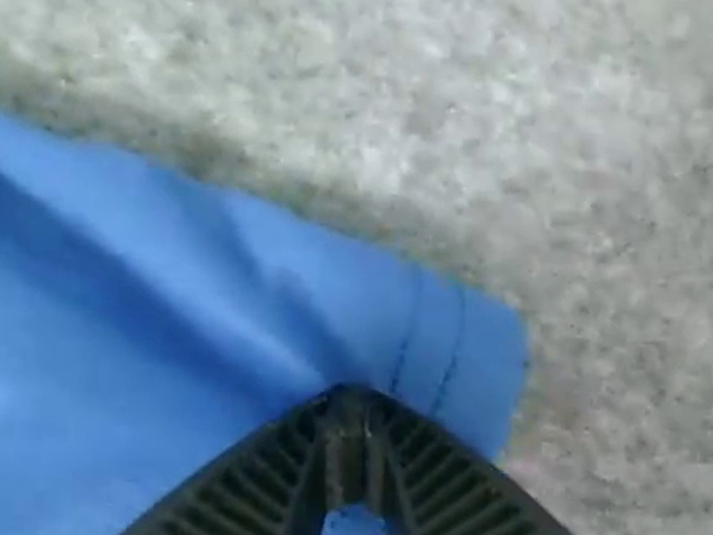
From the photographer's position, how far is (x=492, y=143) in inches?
4.73

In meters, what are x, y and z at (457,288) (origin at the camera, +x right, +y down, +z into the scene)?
(0.016, 0.003, 0.122)

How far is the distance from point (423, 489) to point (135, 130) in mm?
67

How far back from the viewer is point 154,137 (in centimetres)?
11.8

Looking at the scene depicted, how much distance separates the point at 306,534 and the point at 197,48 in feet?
0.23

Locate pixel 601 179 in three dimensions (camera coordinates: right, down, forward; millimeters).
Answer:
(39, -14, 122)

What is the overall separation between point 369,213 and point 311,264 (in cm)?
1.4

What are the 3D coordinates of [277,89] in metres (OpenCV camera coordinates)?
(-0.012, -0.027, 0.117)

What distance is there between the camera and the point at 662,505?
13.5 cm

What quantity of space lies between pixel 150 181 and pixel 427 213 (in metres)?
0.04

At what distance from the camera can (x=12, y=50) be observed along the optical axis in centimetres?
11.5

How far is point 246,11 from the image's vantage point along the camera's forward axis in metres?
0.12

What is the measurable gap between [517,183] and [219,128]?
1.85 inches

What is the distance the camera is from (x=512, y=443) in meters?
0.13

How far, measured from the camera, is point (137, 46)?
0.12m

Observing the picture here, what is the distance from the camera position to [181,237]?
113mm

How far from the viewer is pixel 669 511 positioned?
0.14 meters
